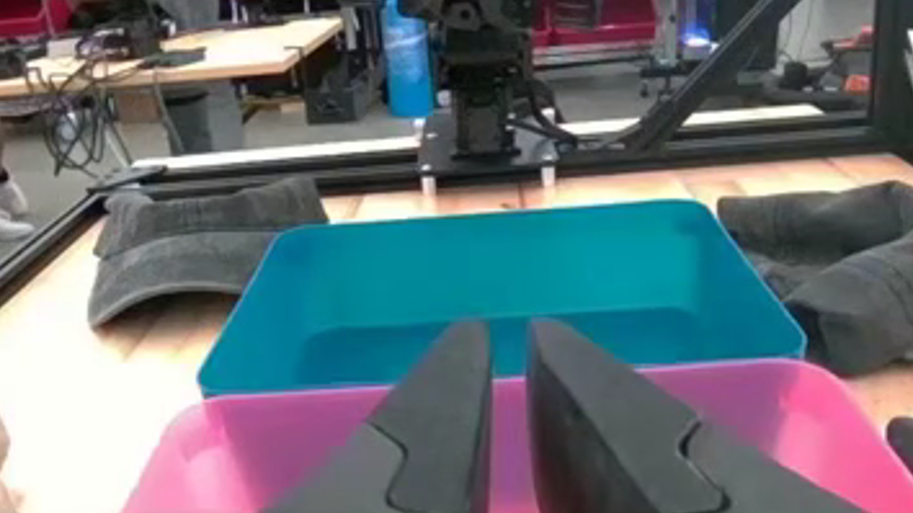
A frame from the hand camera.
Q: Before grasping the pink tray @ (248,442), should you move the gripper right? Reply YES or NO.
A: NO
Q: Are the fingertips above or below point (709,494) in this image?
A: above
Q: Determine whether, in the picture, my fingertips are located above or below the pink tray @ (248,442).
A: above
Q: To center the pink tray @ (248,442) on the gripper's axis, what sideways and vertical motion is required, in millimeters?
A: 89 millimeters left, 151 millimeters down
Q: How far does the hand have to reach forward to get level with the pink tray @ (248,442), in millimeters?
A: 198 millimeters
